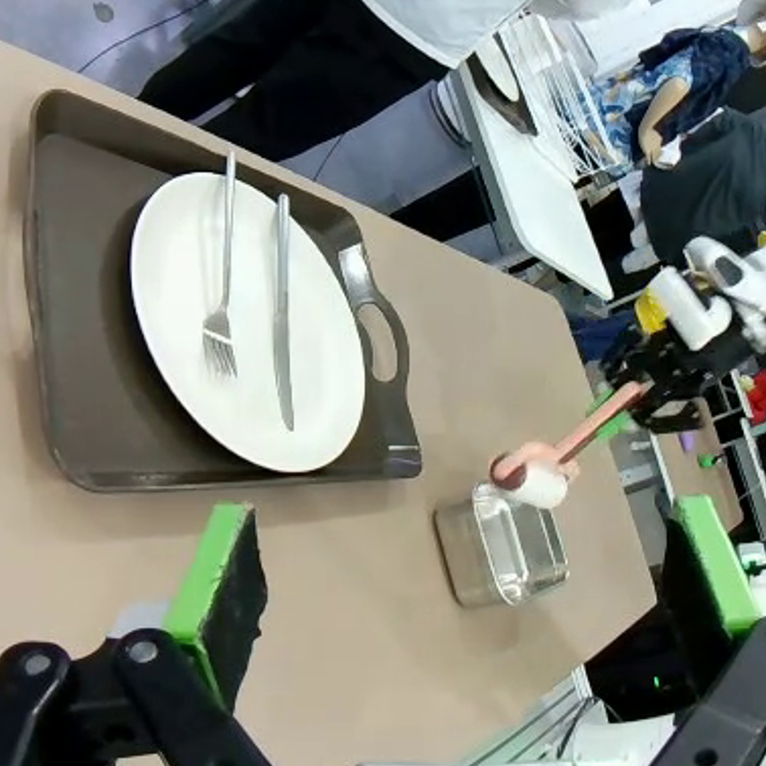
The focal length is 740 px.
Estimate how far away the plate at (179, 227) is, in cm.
57.7
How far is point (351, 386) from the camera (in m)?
0.645
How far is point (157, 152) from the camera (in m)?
0.544
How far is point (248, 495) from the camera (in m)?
0.511
